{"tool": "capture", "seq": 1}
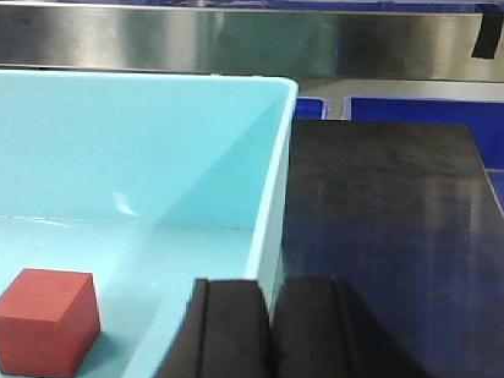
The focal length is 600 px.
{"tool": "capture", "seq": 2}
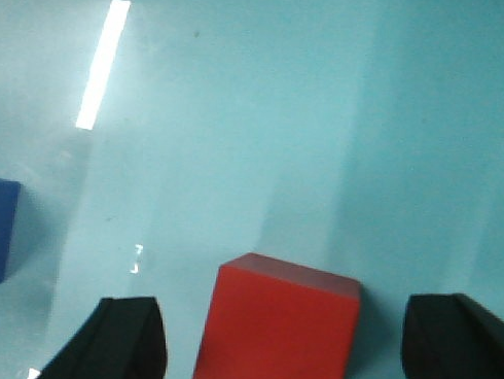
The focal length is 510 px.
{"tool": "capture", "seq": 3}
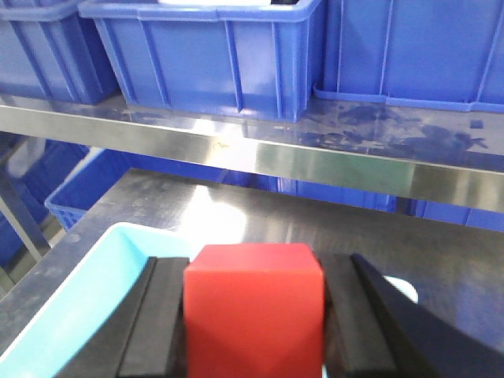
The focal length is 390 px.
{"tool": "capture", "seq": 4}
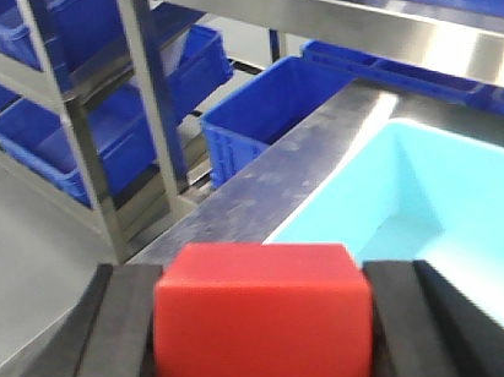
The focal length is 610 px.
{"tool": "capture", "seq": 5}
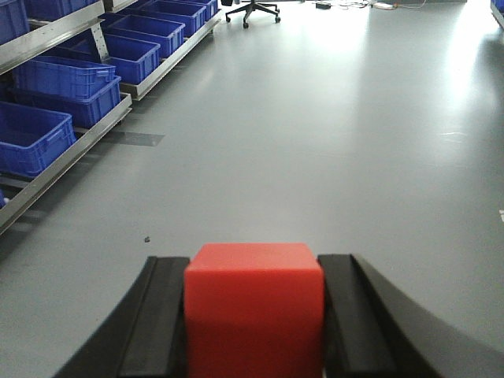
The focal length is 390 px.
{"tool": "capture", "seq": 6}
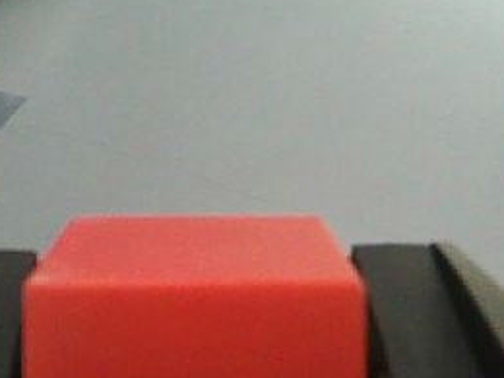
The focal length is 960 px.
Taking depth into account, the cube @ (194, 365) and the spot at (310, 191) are 151 cm apart.
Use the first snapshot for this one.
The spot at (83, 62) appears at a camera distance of 55 cm.
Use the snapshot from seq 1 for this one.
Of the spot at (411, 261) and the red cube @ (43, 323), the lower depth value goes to the red cube @ (43, 323).
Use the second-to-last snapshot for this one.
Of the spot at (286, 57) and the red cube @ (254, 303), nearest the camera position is the red cube @ (254, 303).
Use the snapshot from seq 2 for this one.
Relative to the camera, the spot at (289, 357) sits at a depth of 12 cm.
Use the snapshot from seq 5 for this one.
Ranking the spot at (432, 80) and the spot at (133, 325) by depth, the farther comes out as the spot at (432, 80).
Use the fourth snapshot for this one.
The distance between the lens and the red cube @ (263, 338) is 9 cm.
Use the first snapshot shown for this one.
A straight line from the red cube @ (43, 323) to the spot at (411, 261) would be 21 cm long.
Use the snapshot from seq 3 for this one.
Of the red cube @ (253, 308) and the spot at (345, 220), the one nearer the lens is the red cube @ (253, 308).
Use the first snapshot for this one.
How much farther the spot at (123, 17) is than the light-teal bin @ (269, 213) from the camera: 29 cm.
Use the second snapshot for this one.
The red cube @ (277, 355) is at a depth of 12 cm.
